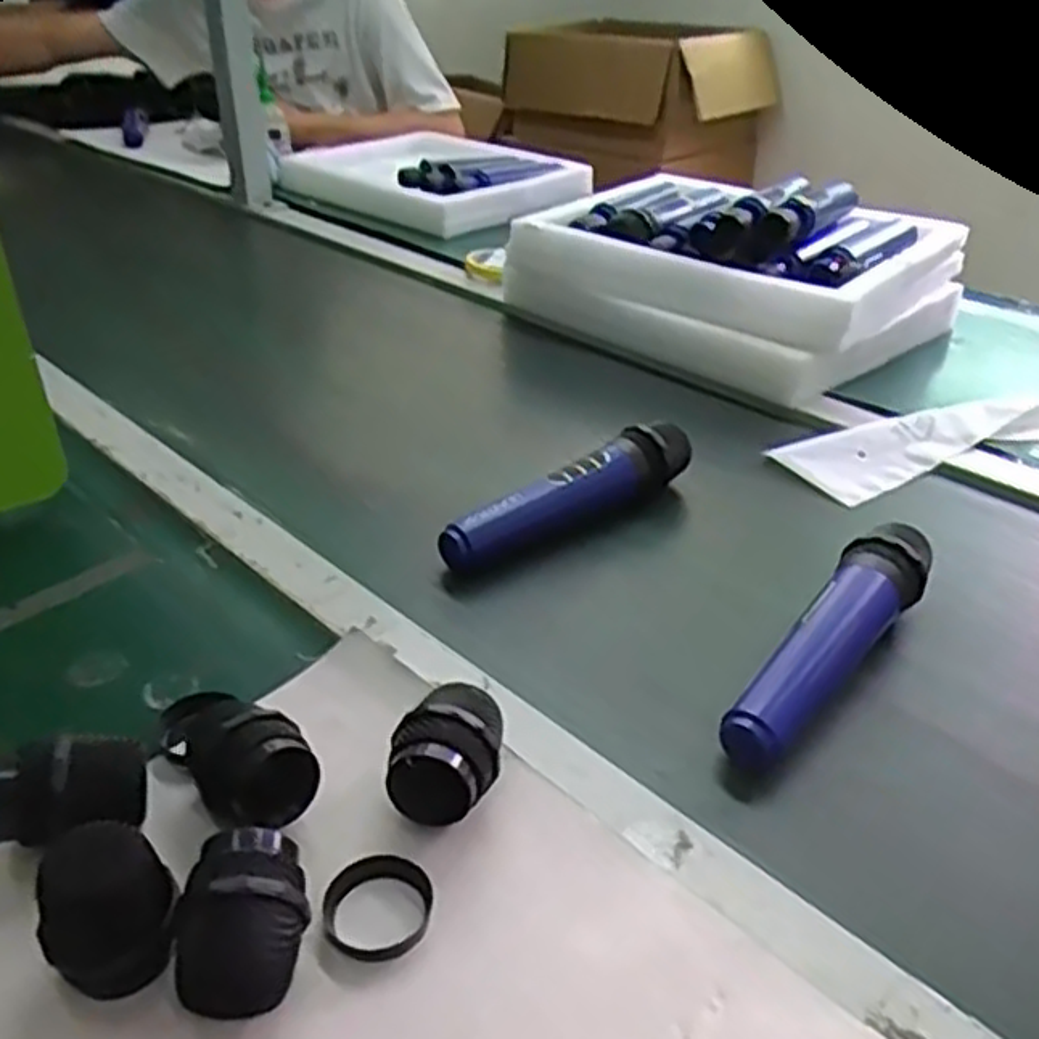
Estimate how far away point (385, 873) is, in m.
0.396
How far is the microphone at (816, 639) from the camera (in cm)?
52.8
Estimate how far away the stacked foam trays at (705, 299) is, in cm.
95.4
